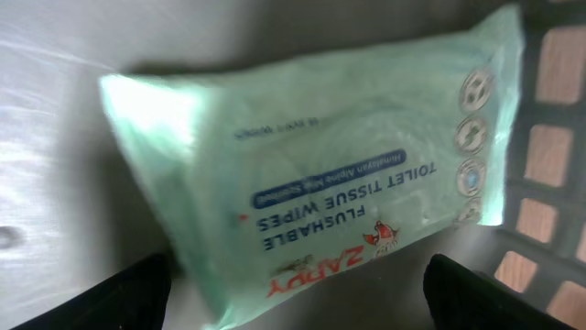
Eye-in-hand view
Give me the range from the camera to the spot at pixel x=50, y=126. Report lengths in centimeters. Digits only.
7.5
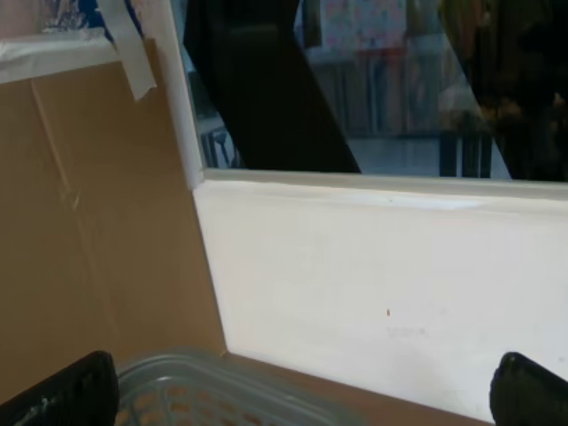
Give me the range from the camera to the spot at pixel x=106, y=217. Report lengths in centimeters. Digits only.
65.1
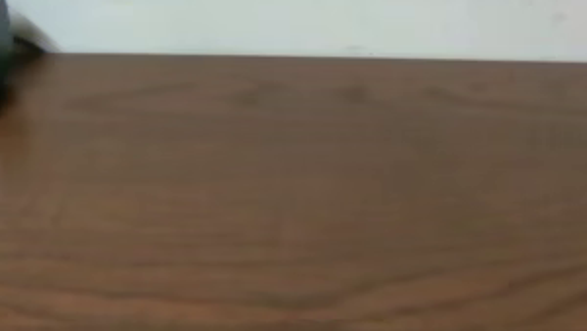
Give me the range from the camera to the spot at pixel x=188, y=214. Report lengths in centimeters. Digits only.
39.4
